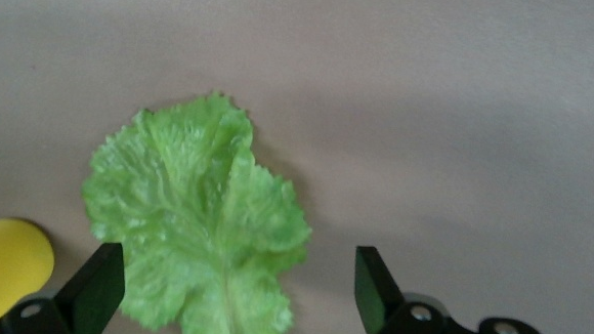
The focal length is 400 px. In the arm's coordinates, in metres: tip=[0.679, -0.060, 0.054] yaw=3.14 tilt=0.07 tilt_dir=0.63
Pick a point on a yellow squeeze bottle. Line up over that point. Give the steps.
Yellow squeeze bottle: pixel (3, 262)
Spot straight below the gripper: (250, 219)
Gap right in the picture: about -0.123 m
Gap up in the picture: about -0.019 m
Picture right, in the arm's axes = (cos(yaw), sin(yaw)) = (cos(3.14), sin(3.14)) = (-1.000, 0.002)
Picture up, in the arm's axes = (-sin(yaw), cos(yaw)) = (-0.002, -1.000)
Move = gap right * picture right + gap up * picture up = -0.123 * (-1.000, 0.002) + (-0.019) * (-0.002, -1.000) = (0.123, 0.019) m
Goal = tip + move = (0.679, -0.060) + (0.123, 0.019) = (0.802, -0.041) m
Length of the move = sqrt(0.123^2 + 0.019^2) = 0.124 m
Lined up before the move (within 0.02 m)? 0.124 >= 0.02, so no
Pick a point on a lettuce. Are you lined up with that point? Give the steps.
Lettuce: pixel (208, 226)
Spot straight below the gripper: (250, 219)
Gap right in the picture: about -0.023 m
Gap up in the picture: about -0.006 m
Picture right, in the arm's axes = (cos(yaw), sin(yaw)) = (cos(3.14), sin(3.14)) = (-1.000, 0.002)
Picture up, in the arm's axes = (-sin(yaw), cos(yaw)) = (-0.002, -1.000)
Move = gap right * picture right + gap up * picture up = -0.023 * (-1.000, 0.002) + (-0.006) * (-0.002, -1.000) = (0.023, 0.006) m
Goal = tip + move = (0.679, -0.060) + (0.023, 0.006) = (0.702, -0.054) m
Length of the move = sqrt(0.023^2 + 0.006^2) = 0.024 m
Lined up (within 0.02 m)? 0.024 >= 0.02, so no
